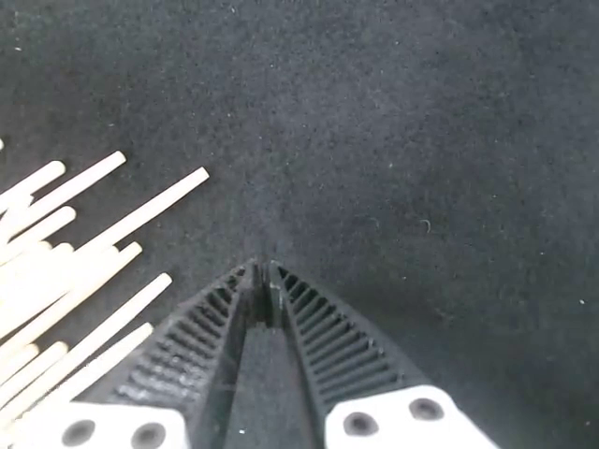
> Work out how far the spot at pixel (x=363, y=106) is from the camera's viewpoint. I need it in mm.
158
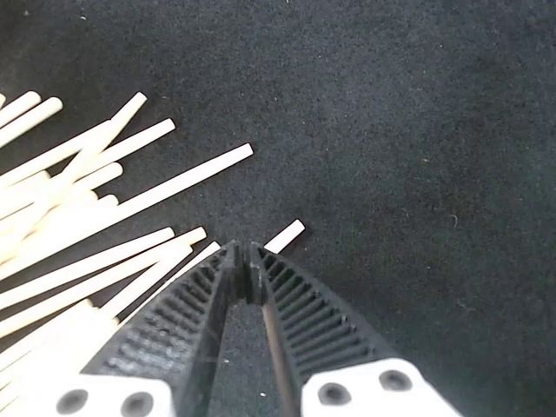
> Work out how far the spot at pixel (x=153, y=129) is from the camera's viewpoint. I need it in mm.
163
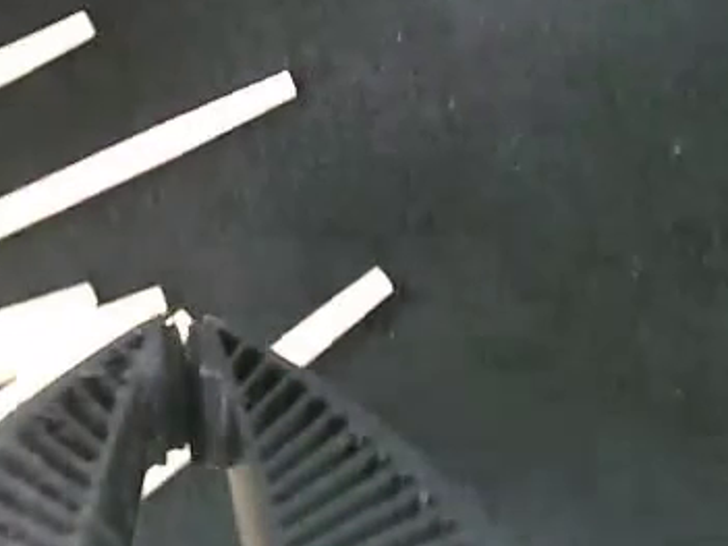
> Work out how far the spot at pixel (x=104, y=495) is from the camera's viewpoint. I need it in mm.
98
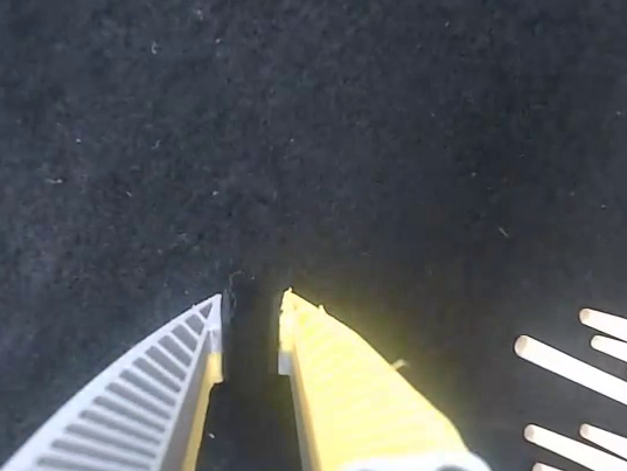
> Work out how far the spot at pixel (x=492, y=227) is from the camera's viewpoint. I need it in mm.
143
